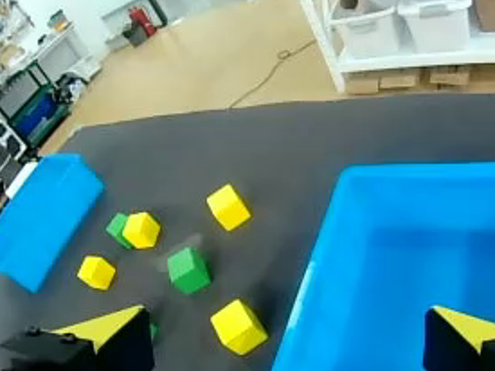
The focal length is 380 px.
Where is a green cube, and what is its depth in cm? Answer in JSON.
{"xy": [188, 269], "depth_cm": 34.5}
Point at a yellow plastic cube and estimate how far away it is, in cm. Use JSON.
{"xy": [139, 229], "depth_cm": 41.9}
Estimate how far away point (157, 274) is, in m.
0.400
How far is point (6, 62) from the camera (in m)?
3.598
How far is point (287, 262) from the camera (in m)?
0.347
